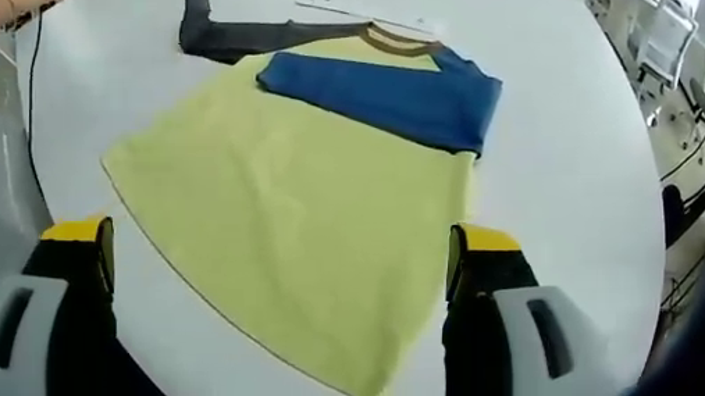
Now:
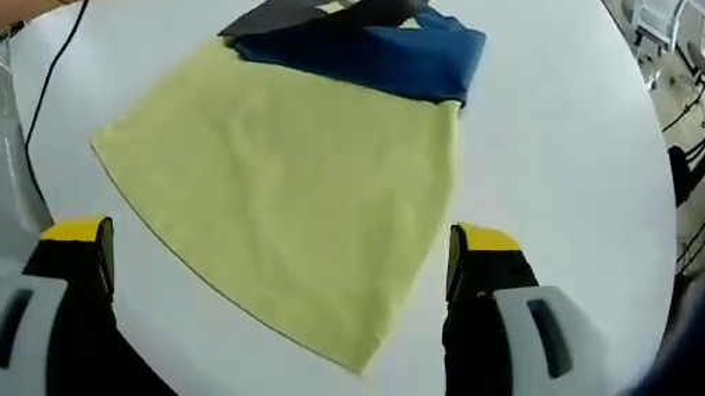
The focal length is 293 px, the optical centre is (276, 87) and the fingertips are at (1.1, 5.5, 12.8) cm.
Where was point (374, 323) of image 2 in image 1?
[384, 360]
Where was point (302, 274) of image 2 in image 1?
[317, 313]
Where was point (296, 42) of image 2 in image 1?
[319, 77]
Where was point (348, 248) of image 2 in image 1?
[363, 291]
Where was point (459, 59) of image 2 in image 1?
[477, 107]
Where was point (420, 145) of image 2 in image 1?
[436, 195]
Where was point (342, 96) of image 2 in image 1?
[362, 138]
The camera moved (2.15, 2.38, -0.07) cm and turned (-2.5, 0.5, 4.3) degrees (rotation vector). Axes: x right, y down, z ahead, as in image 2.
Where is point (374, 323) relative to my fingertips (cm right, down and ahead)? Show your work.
Match in image 1: (384, 360)
Lens distortion: too large to triangulate
Depth: about 12.7 cm
Right of the camera: about 5.9 cm
Down from the camera: about 14.3 cm
Offset = (right, down, depth) - fingertips = (5.9, 14.3, 12.7) - (1.1, 5.5, 12.8) = (4.8, 8.8, -0.1) cm
Between the fingers? no
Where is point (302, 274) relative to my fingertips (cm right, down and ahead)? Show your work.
Match in image 1: (317, 313)
Lens distortion: too large to triangulate
Depth: about 16.4 cm
Right of the camera: about 1.7 cm
Down from the camera: about 12.3 cm
Offset = (right, down, depth) - fingertips = (1.7, 12.3, 16.4) - (1.1, 5.5, 12.8) = (0.6, 6.8, 3.6) cm
Between the fingers? no
